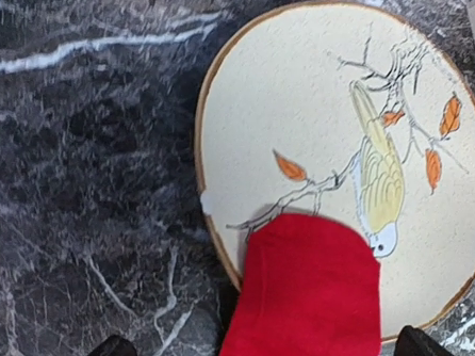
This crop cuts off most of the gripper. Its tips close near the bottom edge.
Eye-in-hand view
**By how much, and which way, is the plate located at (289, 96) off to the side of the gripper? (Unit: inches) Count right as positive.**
0.6

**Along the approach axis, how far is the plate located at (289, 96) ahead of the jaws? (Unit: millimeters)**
133

